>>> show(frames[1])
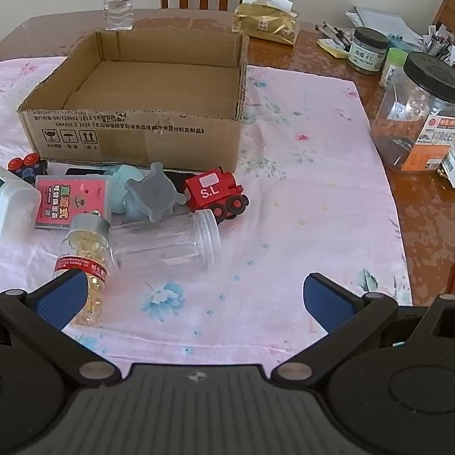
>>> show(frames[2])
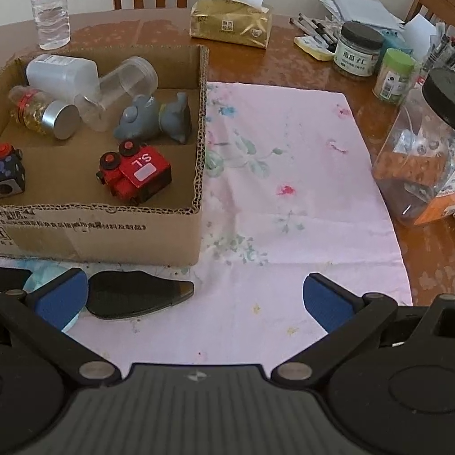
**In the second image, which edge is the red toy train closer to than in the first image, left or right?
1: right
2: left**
2: left

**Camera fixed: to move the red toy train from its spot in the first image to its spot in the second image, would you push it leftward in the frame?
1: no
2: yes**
2: yes

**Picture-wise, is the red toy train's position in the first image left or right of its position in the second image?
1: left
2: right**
2: right

